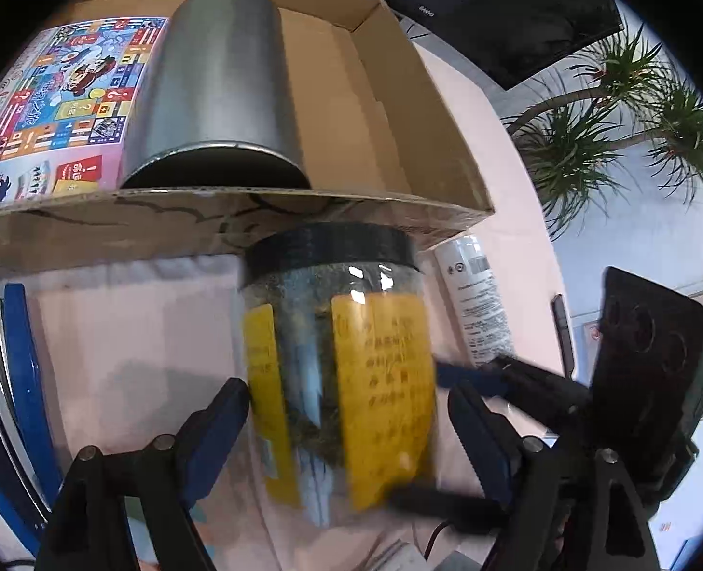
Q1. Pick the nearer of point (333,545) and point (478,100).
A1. Point (333,545).

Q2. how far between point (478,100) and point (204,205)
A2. Roughly 72.4 cm.

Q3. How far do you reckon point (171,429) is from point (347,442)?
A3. Roughly 9.0 cm.

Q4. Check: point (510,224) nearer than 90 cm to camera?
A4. Yep.

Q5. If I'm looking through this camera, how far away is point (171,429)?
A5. Roughly 11.4 cm.

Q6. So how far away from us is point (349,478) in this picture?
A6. Roughly 9.5 cm.

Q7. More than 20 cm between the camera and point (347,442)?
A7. Nope.

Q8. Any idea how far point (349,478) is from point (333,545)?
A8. Roughly 11.0 cm.

